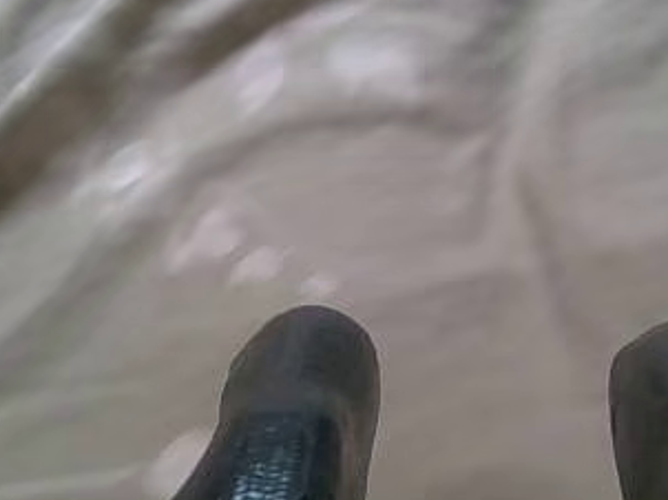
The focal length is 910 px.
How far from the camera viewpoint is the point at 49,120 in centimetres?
33.4

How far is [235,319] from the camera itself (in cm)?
28.5

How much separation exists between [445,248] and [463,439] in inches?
2.50

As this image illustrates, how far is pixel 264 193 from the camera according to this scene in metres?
0.307

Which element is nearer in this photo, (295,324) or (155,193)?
(295,324)

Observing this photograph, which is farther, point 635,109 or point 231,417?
point 635,109

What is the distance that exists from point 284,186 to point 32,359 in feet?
0.320

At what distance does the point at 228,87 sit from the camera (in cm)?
33.2

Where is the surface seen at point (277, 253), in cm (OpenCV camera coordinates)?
(-1.8, 0.1, 29.5)

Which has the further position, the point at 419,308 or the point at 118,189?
the point at 118,189

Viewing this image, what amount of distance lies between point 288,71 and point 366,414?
254 mm

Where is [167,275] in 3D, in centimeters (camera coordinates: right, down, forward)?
(-5.4, 0.8, 29.8)

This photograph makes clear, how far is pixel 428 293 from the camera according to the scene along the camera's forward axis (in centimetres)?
27.8

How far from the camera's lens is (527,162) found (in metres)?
0.295

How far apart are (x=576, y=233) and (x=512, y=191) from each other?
0.026 metres

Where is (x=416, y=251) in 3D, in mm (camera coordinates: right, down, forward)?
(26, 0, 286)

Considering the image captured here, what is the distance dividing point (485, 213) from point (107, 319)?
0.126 m

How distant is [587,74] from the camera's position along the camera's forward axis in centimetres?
30.7

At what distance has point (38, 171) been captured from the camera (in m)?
0.327

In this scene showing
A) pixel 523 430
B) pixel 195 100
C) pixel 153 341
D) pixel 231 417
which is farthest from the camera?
pixel 195 100

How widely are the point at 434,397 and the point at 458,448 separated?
0.017 metres

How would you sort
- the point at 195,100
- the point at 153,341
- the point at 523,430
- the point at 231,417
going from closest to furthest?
the point at 231,417, the point at 523,430, the point at 153,341, the point at 195,100

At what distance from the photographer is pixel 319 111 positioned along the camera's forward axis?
32.0 centimetres
